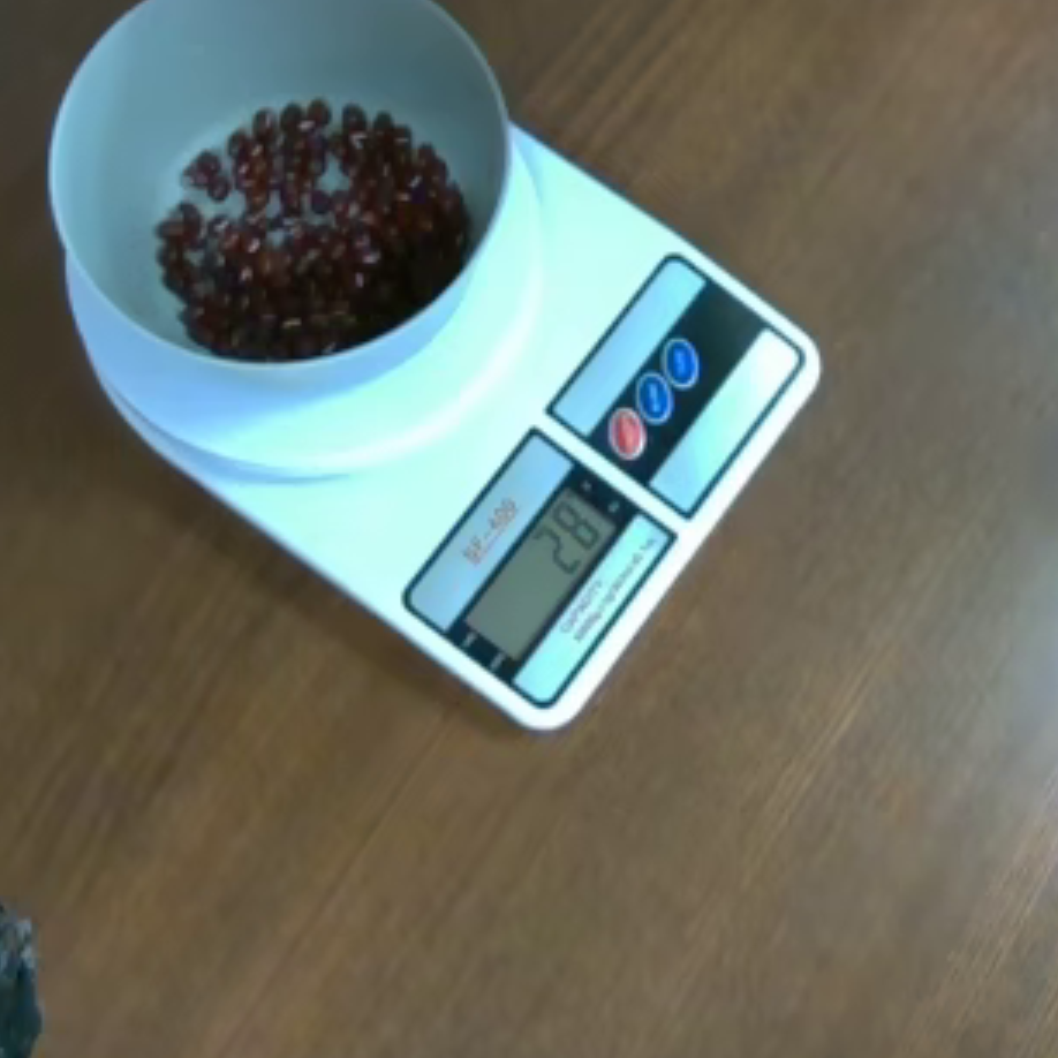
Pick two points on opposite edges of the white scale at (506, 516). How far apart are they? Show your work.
Physical span ~ 15.4 cm
Opposite edges: (325, 578), (613, 193)
Span in the image = sqrt((613 - 325)**2 + (578 - 193)**2) = 481 px
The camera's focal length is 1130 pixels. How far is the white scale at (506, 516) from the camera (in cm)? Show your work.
Depth = focal length * physical span / span in the image = 1130 * 15.4 / 481 = 36.2 cm
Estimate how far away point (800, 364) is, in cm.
35.9
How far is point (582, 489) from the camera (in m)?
0.345
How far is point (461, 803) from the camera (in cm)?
34.4
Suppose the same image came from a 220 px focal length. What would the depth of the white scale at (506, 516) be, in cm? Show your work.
Depth = focal length * physical span / span in the image = 220 * 15.4 / 481 = 7.0 cm
